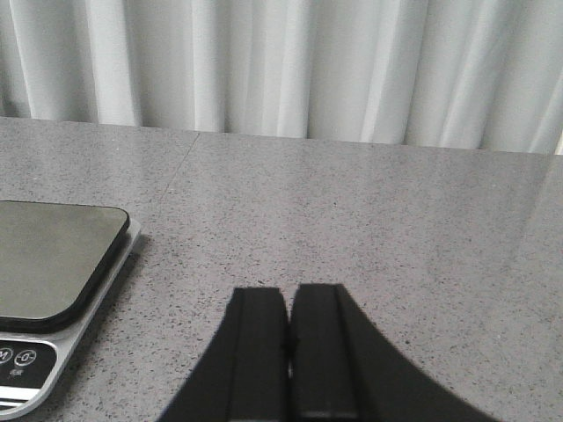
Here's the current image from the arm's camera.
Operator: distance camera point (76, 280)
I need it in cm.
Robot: It's about 31.2 cm away.
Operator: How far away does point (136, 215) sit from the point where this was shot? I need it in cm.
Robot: The camera is 46.0 cm from point (136, 215).
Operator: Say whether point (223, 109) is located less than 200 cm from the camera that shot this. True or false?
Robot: True
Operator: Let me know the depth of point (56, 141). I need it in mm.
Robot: 618 mm.
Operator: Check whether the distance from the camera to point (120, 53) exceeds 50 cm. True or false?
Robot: True
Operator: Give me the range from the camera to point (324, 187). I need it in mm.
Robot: Approximately 546 mm.
